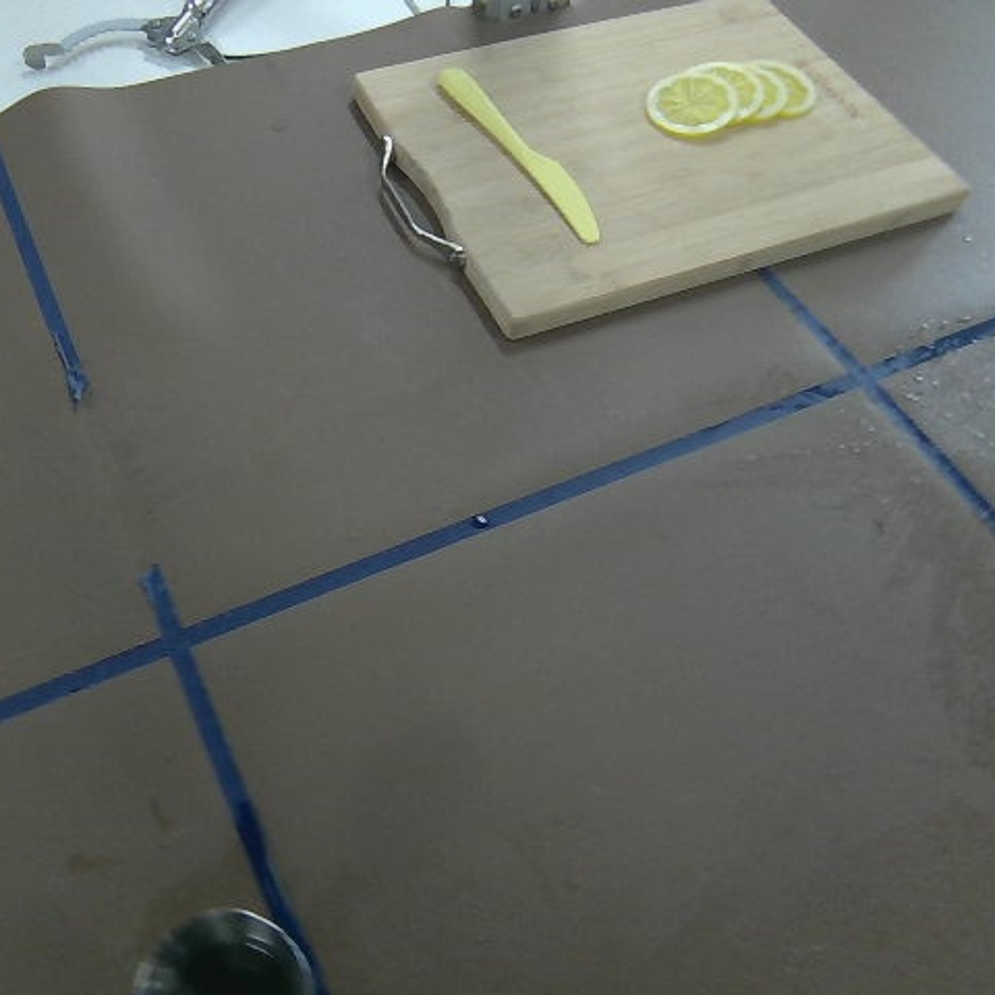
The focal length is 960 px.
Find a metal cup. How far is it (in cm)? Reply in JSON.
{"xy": [229, 952], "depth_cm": 37.5}
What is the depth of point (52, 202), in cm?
59.0
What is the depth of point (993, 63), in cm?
57.7
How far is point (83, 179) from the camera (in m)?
0.598
